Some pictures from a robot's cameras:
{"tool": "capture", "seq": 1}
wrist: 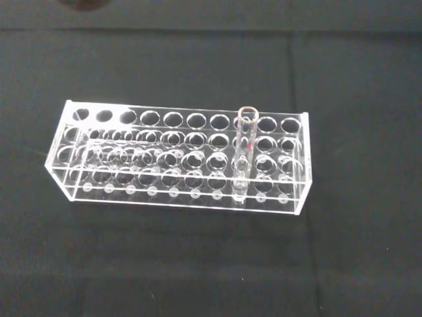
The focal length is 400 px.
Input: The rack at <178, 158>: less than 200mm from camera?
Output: no
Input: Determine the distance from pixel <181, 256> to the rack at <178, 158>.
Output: 99mm
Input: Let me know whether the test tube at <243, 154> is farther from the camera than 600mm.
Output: no
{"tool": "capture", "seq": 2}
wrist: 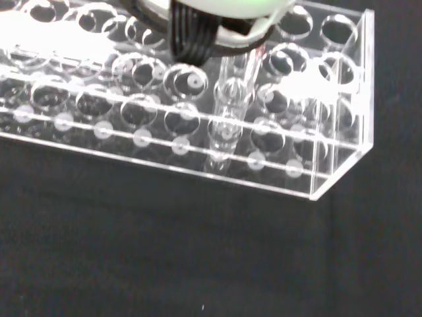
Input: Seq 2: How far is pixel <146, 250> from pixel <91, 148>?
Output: 71mm
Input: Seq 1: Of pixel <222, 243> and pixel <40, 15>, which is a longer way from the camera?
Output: pixel <40, 15>
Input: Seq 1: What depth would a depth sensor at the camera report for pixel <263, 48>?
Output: 567mm
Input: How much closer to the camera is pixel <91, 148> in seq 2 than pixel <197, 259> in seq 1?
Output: 162mm
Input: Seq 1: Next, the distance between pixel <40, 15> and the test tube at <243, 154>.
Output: 420mm
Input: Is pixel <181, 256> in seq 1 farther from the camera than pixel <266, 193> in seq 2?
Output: yes
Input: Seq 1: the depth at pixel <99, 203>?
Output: 439mm
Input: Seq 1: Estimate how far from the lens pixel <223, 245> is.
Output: 413mm
